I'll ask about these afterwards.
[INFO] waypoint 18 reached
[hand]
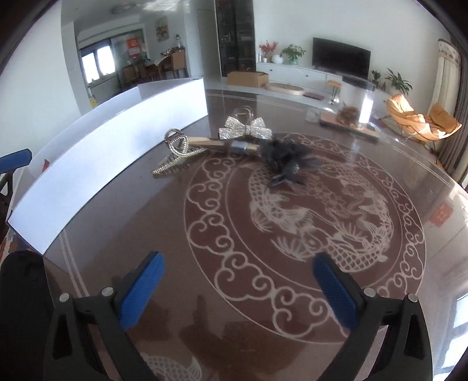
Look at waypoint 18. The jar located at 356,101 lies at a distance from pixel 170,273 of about 47 centimetres.
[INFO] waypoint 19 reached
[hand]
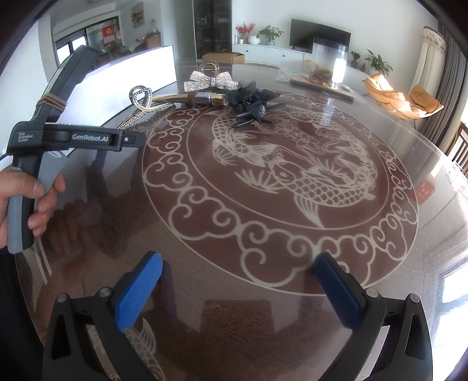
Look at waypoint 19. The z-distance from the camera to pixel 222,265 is 12 centimetres.
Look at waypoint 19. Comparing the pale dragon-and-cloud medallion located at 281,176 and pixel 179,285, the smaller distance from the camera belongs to pixel 179,285.
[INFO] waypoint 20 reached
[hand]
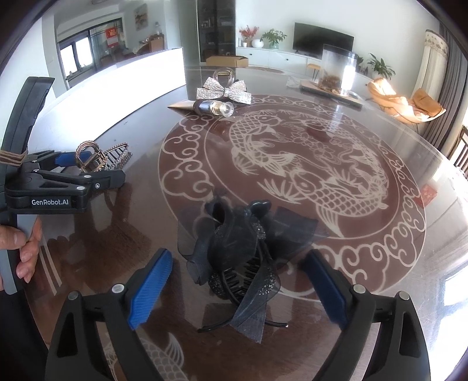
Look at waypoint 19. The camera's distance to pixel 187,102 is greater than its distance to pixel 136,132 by 7 centimetres.
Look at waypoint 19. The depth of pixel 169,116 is 24 centimetres.
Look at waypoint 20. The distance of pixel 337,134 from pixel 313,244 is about 19 centimetres.
